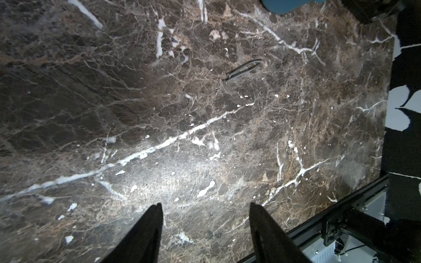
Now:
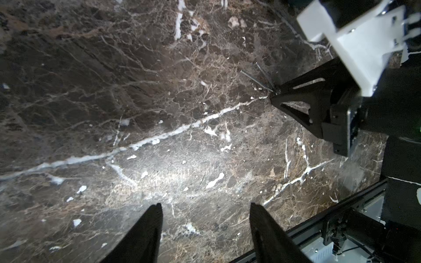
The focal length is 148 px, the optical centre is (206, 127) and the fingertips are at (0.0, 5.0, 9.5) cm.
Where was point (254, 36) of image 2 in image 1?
[237, 47]
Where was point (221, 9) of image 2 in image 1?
[201, 24]
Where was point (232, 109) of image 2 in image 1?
[219, 118]
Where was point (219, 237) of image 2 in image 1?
[214, 244]
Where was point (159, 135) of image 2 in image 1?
[146, 149]
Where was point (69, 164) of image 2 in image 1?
[59, 184]
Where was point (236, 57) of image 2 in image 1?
[220, 68]
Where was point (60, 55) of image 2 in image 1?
[45, 82]
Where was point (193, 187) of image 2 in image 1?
[183, 197]
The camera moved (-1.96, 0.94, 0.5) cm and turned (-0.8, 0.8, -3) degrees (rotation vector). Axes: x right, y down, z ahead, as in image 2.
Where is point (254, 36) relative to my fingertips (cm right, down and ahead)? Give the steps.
Same point in image 1: (237, 47)
Lens distortion: small
Without the rotation = (237, 47) rotated by (0.8, -0.8, 3) degrees = (239, 46)
Disparity in x = 239 - 254 = -15 px
Pixels from centre = 239 - 206 = 33 px
Depth = (focal length × move right - pixels from centre × move ahead) / disparity = (148 × (-1.96) - 33 × 0.5) / (-15) = (-290.08 - 16.5) / (-15) = -306.58 / (-15) = 20.4 cm
Right of the camera ≈ 6.6 cm
Down from the camera ≈ -11.8 cm
From the fingertips = (right, down, depth) - fingertips = (6.6, -11.8, 20.4) - (0.0, 5.0, 9.5) = (6.6, -16.8, 10.9) cm
Would the fingertips close on that exact spot? no
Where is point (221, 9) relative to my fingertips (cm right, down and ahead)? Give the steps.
Same point in image 1: (201, 24)
Lens distortion: small
Without the rotation = (201, 24) rotated by (0.8, -0.8, 3) degrees = (204, 21)
Disparity in x = 204 - 221 = -17 px
Pixels from centre = 204 - 206 = -2 px
Depth = (focal length × move right - pixels from centre × move ahead) / disparity = (148 × (-1.96) - (-2) × 0.5) / (-17) = (-290.08 - (-1)) / (-17) = -289.08 / (-17) = 17.0 cm
Right of the camera ≈ 1.7 cm
Down from the camera ≈ -12.8 cm
From the fingertips = (right, down, depth) - fingertips = (1.7, -12.8, 17.0) - (0.0, 5.0, 9.5) = (1.7, -17.8, 7.5) cm
Would the fingertips close on that exact spot? no
